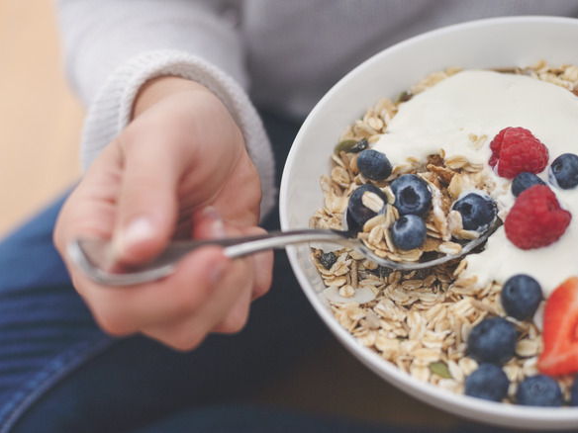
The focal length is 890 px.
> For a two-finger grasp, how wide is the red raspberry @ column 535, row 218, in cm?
approximately 2 cm
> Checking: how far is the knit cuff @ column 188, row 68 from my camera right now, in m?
approximately 0.39 m
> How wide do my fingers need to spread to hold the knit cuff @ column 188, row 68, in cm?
approximately 8 cm
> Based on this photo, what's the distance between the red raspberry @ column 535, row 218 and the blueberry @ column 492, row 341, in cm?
approximately 4 cm
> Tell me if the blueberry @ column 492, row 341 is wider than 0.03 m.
no
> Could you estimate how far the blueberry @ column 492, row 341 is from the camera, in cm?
approximately 30 cm
